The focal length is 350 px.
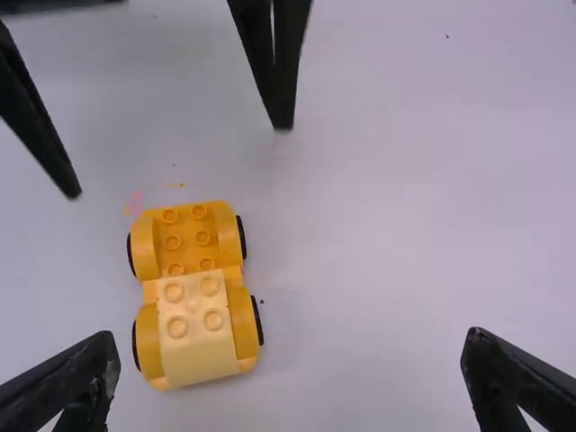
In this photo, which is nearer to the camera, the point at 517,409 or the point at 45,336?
the point at 517,409

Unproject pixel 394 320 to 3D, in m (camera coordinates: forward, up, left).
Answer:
(0.209, -0.060, -0.063)

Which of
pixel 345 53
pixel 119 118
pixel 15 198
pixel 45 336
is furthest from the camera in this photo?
pixel 345 53

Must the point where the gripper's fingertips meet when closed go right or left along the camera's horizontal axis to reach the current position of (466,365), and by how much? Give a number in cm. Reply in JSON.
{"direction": "right", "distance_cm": 4.6}

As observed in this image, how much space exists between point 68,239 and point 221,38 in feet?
0.654

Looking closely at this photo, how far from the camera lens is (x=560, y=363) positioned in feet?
0.689

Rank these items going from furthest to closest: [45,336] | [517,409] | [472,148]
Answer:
[472,148] → [45,336] → [517,409]

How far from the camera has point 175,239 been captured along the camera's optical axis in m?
0.190

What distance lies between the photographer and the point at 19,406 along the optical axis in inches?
2.45

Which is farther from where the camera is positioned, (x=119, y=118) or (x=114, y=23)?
(x=114, y=23)

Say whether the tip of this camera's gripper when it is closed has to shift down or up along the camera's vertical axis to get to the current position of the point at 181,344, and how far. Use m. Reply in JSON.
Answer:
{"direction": "down", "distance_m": 0.020}

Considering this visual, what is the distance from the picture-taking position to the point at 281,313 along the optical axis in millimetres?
203

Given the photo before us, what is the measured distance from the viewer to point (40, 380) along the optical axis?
0.067m

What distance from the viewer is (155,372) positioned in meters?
0.160

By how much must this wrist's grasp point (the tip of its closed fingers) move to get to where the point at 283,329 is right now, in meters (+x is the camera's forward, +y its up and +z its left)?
(0.104, -0.027, 0.004)

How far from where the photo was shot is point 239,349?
0.547 ft

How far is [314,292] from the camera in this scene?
0.211 m

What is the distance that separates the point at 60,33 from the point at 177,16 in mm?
92

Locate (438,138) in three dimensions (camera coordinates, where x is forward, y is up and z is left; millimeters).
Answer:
(275, 64, -117)

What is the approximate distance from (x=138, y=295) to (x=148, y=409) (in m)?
0.059

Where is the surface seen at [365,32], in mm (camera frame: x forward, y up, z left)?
(318, 170, -70)

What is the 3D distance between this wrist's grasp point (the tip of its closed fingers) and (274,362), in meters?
0.106

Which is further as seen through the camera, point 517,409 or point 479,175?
point 479,175

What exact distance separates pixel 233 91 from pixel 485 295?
0.227 meters

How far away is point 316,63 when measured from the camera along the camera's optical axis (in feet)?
0.963

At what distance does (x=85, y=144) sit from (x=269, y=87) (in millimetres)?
144

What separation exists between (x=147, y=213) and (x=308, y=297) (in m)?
0.104
